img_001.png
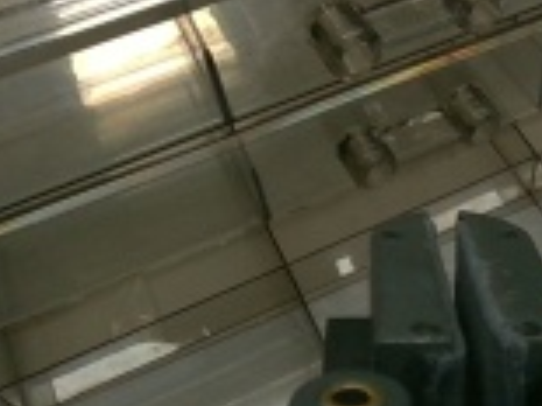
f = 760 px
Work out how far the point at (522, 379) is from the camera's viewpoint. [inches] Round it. 3
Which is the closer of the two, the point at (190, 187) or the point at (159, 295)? point at (190, 187)
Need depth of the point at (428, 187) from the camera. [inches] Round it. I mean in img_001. 8
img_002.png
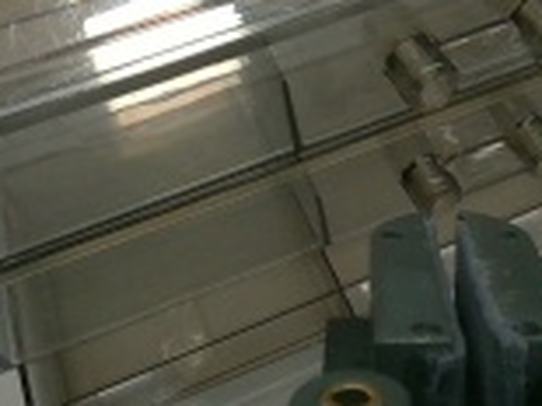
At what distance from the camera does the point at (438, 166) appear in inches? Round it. 6
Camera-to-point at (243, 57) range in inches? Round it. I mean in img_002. 5
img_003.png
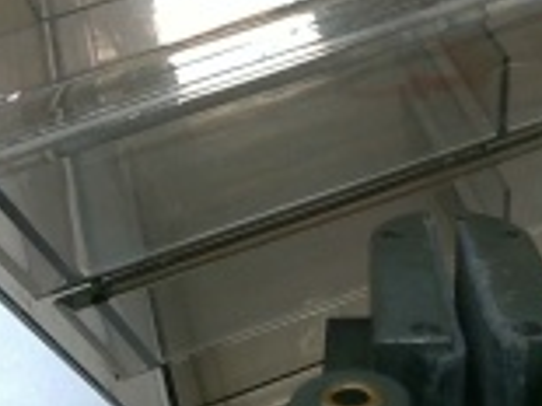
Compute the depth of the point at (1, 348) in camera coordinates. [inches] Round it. 8
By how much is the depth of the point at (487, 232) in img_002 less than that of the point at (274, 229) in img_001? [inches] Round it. 4
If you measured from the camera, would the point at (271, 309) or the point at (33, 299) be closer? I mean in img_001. point at (33, 299)
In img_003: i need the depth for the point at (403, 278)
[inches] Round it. 3
